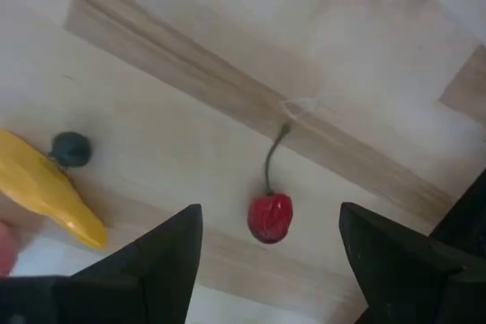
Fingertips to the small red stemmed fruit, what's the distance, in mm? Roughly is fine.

26

